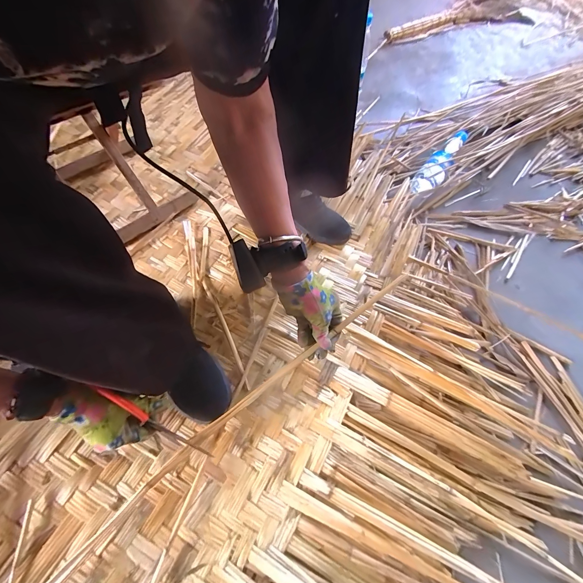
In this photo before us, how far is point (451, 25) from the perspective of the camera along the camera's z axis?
1.181 metres

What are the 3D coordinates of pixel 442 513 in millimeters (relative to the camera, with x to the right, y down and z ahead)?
(227, 333, 413)

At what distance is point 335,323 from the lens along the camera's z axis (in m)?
0.433

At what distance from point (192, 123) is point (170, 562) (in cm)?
90.6

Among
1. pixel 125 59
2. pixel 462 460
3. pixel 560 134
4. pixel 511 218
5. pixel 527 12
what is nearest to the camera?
pixel 125 59

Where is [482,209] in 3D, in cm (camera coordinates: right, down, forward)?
(50.4, -21.8, 72.7)

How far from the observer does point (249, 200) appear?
33.3 centimetres

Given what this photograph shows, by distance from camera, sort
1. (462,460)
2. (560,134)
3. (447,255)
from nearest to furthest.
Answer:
(462,460), (447,255), (560,134)

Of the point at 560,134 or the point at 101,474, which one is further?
the point at 560,134

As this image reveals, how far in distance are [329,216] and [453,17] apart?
133.4 cm

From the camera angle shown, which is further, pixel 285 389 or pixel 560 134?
pixel 560 134

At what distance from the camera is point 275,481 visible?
0.408 meters

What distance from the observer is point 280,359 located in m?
0.489

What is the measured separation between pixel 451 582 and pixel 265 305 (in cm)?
46.7

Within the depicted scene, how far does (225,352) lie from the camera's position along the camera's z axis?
0.501 metres

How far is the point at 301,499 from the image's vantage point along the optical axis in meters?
0.393

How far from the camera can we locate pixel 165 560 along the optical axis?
0.354 meters

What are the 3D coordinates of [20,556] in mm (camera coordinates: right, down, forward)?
(-343, 335, 348)

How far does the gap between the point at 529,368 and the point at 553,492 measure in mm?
199

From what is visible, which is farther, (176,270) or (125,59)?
(176,270)

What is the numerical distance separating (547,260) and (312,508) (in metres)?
0.816

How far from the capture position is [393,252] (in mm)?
588

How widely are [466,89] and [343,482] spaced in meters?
1.245
